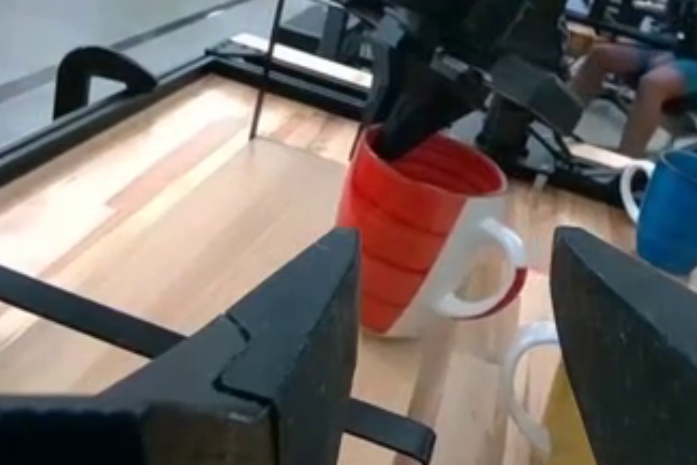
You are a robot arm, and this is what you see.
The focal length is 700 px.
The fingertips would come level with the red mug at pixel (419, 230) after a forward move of 23.4 cm.
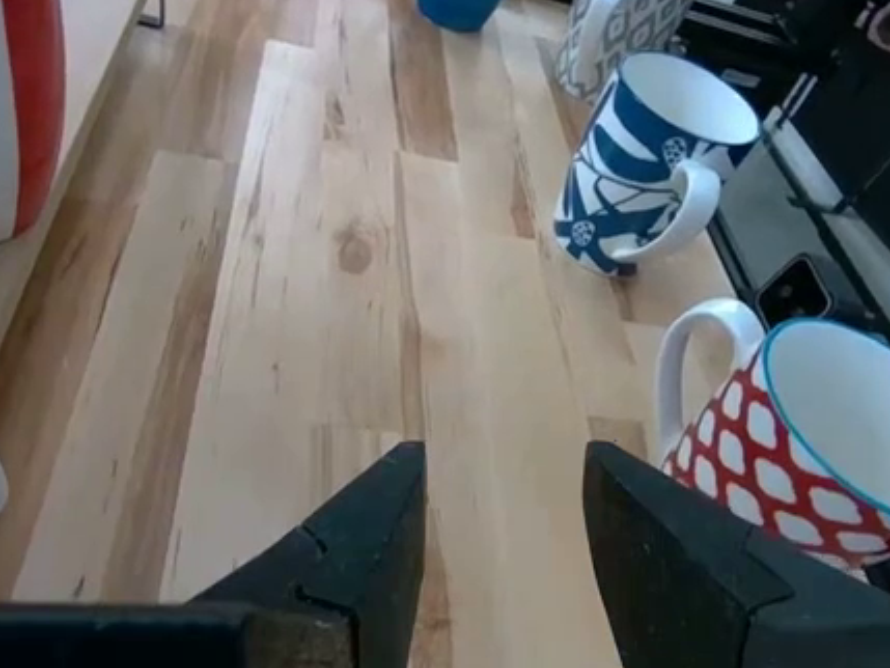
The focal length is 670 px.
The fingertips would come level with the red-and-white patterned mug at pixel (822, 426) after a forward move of 14.2 cm.
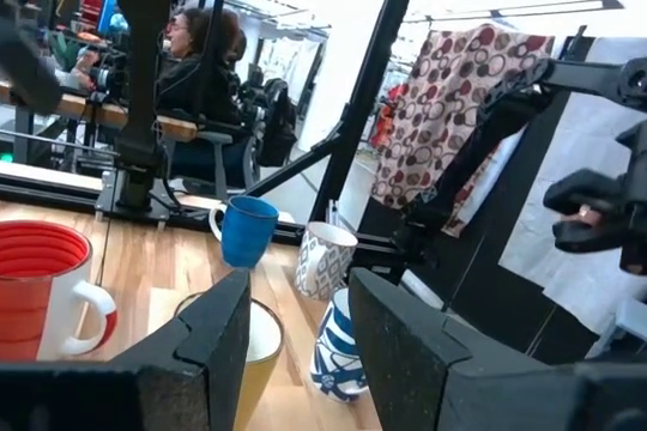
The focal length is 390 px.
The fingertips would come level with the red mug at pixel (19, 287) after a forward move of 12.2 cm.
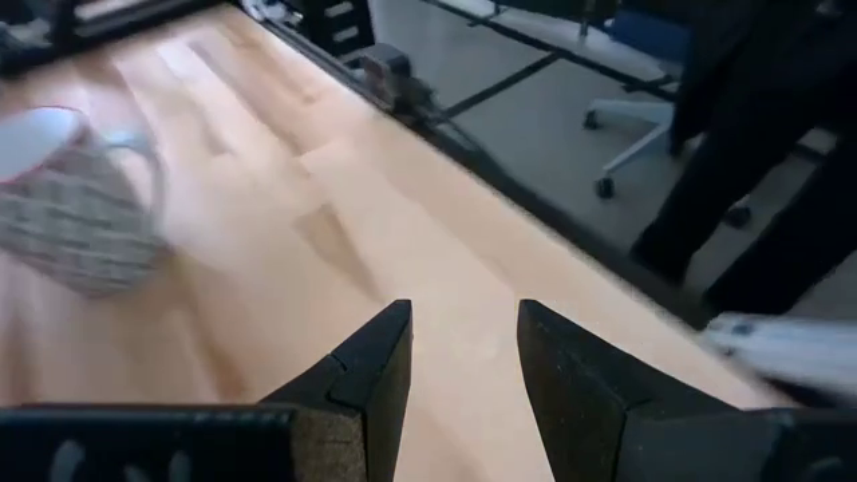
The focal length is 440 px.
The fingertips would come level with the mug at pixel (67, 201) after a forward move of 13.8 cm.
